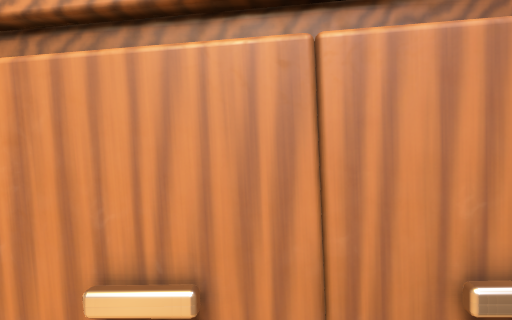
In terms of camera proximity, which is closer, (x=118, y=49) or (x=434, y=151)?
(x=434, y=151)

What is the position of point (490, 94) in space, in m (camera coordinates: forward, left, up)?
(0.427, -0.294, 0.082)

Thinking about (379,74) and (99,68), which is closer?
(379,74)

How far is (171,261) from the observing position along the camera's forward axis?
48.3 cm

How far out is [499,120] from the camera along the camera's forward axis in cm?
42.9

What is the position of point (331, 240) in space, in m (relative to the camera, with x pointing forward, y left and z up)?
(0.460, -0.102, -0.109)

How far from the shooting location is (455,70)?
42.9 cm

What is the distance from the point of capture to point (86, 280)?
1.633ft

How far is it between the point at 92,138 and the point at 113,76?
0.092 metres

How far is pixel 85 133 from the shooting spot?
0.480 meters

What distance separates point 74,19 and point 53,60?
71mm

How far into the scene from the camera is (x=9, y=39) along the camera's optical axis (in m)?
0.512

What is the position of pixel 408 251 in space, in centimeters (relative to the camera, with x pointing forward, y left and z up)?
(45.2, -20.2, -12.1)

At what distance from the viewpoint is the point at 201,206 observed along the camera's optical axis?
473 millimetres

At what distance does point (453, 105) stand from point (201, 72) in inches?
12.94

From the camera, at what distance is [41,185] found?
1.617 feet

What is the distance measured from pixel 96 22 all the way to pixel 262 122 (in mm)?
300

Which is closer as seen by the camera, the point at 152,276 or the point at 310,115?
the point at 310,115

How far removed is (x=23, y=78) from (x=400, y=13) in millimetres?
531

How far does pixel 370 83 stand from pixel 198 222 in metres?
0.296

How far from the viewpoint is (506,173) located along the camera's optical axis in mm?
433
